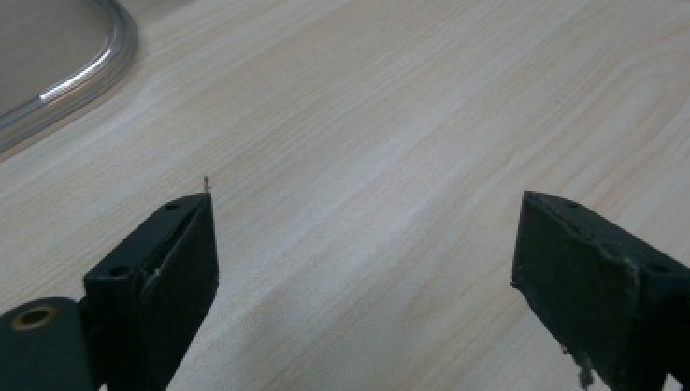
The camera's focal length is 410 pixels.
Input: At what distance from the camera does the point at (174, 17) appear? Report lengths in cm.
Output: 19.3 cm
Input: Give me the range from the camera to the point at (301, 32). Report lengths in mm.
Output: 187 mm
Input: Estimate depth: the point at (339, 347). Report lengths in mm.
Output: 122 mm
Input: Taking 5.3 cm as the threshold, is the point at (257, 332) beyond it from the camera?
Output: yes
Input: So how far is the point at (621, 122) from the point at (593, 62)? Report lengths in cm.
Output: 3.3 cm
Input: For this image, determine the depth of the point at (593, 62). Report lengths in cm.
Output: 17.6 cm
